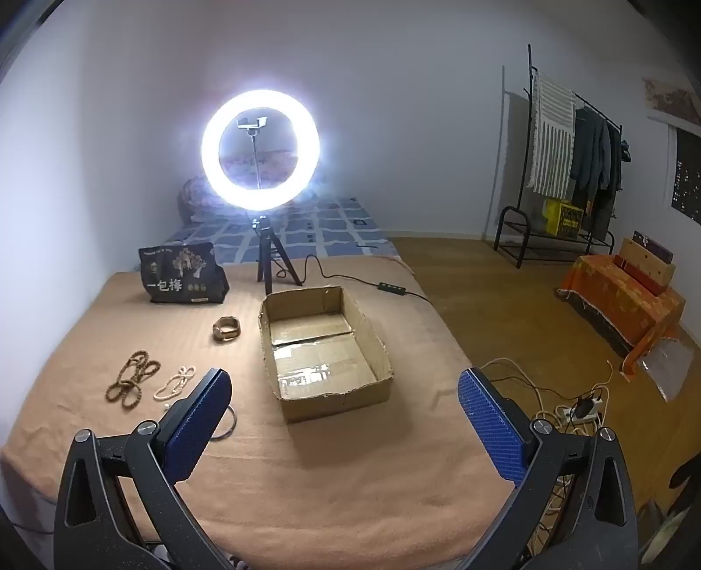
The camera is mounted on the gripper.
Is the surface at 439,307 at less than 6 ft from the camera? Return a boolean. True
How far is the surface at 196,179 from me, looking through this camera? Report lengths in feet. 3.6
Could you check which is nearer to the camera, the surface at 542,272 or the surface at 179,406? surface at 179,406
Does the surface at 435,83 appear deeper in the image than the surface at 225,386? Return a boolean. True
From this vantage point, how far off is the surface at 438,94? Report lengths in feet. 4.7
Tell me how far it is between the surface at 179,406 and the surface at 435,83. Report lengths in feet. 6.8
